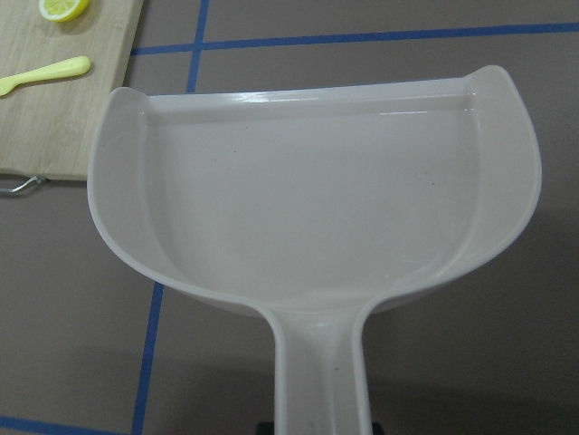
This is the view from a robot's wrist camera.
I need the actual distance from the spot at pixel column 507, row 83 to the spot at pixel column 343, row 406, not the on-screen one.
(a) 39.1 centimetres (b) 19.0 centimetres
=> (b) 19.0 centimetres
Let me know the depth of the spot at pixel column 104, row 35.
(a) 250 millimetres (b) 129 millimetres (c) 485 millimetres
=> (c) 485 millimetres
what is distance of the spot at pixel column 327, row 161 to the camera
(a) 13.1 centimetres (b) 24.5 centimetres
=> (b) 24.5 centimetres
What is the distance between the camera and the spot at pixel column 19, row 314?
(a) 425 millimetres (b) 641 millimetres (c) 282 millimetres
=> (a) 425 millimetres
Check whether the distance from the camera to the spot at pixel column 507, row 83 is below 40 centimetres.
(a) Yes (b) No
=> (a) Yes
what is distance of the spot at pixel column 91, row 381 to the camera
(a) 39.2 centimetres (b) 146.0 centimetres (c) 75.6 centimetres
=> (a) 39.2 centimetres
